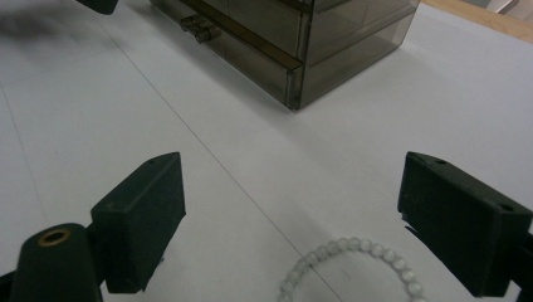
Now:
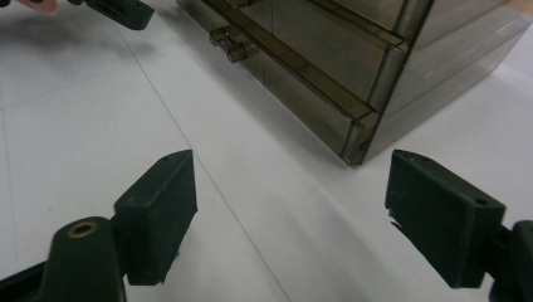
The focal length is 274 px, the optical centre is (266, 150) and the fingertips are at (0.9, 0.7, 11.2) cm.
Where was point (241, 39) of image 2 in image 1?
[207, 24]
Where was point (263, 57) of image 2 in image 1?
[224, 36]
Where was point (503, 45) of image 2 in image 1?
[397, 23]
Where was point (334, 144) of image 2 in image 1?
[280, 96]
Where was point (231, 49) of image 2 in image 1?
[198, 32]
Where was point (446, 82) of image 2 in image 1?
[354, 46]
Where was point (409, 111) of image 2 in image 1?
[329, 66]
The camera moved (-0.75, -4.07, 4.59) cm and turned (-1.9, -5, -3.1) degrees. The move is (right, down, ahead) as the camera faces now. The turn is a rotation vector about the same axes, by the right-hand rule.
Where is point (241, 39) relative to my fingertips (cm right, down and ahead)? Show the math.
In image 1: (207, 24)
Lens distortion: small
Corrected for the turn = (207, 24) rotated by (1.9, 5, 3.1) degrees = (238, 12)
Shift in y = 12 − 39 = -27 px
Pixels from centre = 12 − 150 = -138 px
Depth = (focal length × move down − pixels from centre × move ahead) ÷ shift = (274 × (-4.07) − (-138) × 4.59) ÷ (-27) = (-1115.18 − (-633.42)) ÷ (-27) = -481.76 ÷ (-27) = 17.8 cm
Right of the camera = (x − centre x) × depth ÷ focal length = (241 − 266) × 17.8 ÷ 274 = -1.6 cm
Down from the camera = (y − centre y) × depth ÷ focal length = (39 − 150) × 17.8 ÷ 274 = -7.2 cm
From the fingertips = (right, down, depth) − fingertips = (-1.6, -7.2, 17.8) − (0.9, 0.7, 11.2) = (-2.5, -7.9, 6.6) cm
If I closed now, would that point be between the fingertips? no
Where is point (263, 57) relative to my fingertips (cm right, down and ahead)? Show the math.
In image 1: (224, 36)
Lens distortion: small
Corrected for the turn = (224, 36) rotated by (1.9, 5, 3.1) degrees = (254, 25)
Shift in y = 25 − 57 = -32 px
Pixels from centre = 25 − 150 = -125 px
Depth = (focal length × move down − pixels from centre × move ahead) ÷ shift = (274 × (-4.07) − (-125) × 4.59) ÷ (-32) = (-1115.18 − (-573.75)) ÷ (-32) = -541.43 ÷ (-32) = 16.9 cm
Right of the camera = (x − centre x) × depth ÷ focal length = (263 − 266) × 16.9 ÷ 274 = -0.2 cm
Down from the camera = (y − centre y) × depth ÷ focal length = (57 − 150) × 16.9 ÷ 274 = -5.7 cm
From the fingertips = (right, down, depth) − fingertips = (-0.2, -5.7, 16.9) − (0.9, 0.7, 11.2) = (-1.1, -6.4, 5.7) cm
If I closed now, would that point be between the fingertips? no
